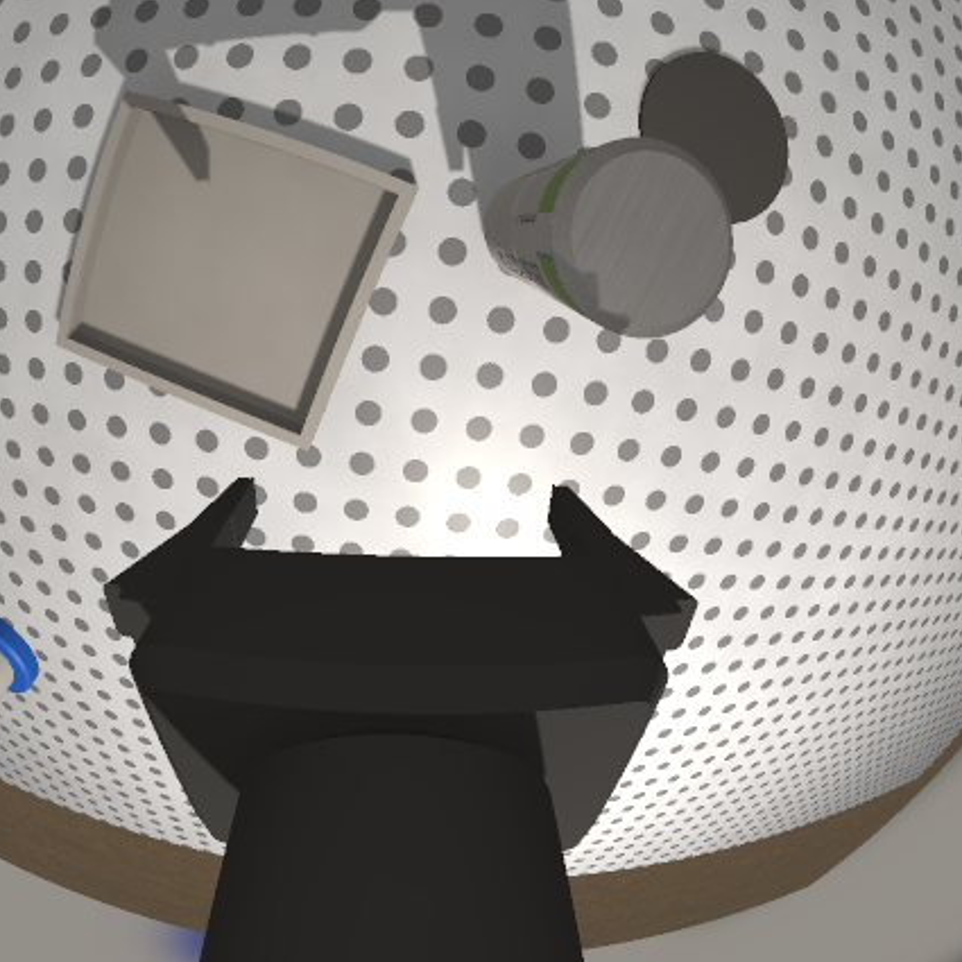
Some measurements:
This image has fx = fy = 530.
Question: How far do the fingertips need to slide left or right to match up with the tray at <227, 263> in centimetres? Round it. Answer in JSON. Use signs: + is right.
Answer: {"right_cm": -9}

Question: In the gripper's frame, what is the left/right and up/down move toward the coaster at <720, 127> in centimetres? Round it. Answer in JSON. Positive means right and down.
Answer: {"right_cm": 16, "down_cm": -15}

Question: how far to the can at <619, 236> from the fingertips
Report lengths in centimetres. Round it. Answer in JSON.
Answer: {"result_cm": 10}

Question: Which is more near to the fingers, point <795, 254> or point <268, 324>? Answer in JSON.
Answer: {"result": "point <268, 324>"}

